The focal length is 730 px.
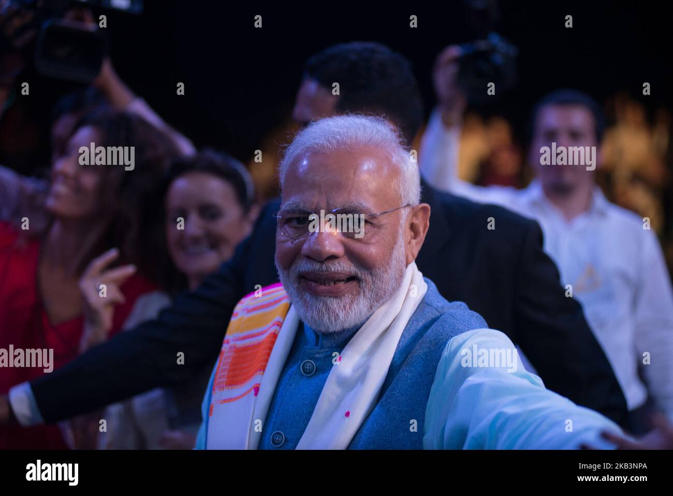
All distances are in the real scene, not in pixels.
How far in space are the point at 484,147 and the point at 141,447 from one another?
9.11ft

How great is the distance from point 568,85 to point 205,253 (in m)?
2.20

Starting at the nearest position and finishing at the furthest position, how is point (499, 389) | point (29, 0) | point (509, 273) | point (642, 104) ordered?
point (499, 389) < point (509, 273) < point (29, 0) < point (642, 104)

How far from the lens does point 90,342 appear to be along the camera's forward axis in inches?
99.7

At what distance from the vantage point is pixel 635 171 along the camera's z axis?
14.0 feet

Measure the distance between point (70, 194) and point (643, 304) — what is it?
235 cm

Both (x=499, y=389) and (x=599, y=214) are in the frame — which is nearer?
(x=499, y=389)

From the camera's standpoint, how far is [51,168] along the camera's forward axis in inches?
115

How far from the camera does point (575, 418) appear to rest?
1.18 metres

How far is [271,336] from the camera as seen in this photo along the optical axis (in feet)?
5.52

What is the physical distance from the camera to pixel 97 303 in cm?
249

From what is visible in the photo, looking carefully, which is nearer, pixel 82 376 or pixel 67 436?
pixel 82 376

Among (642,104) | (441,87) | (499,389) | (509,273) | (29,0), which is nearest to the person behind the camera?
(499,389)

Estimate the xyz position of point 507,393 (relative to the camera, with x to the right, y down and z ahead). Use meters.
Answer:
(0.30, 0.26, 1.30)

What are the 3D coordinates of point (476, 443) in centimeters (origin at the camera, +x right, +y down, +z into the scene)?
(25, 35, 129)

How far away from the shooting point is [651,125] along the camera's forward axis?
13.9ft

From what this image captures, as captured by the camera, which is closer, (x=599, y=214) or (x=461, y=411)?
(x=461, y=411)

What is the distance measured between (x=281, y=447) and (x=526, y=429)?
0.56m

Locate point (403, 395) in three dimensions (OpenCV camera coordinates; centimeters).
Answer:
(13, 29, 145)

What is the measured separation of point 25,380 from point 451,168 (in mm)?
1893

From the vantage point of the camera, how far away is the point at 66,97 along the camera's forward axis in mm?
3221

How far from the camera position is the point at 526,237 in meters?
1.95
